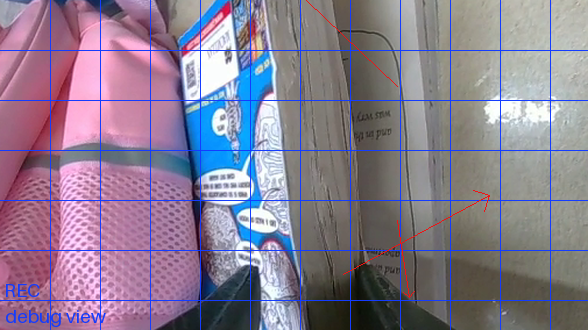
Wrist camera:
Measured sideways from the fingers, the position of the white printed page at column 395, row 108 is 3.2 cm right.
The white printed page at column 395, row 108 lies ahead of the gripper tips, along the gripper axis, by 5.6 cm.
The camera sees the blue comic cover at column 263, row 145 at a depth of 14.9 cm.
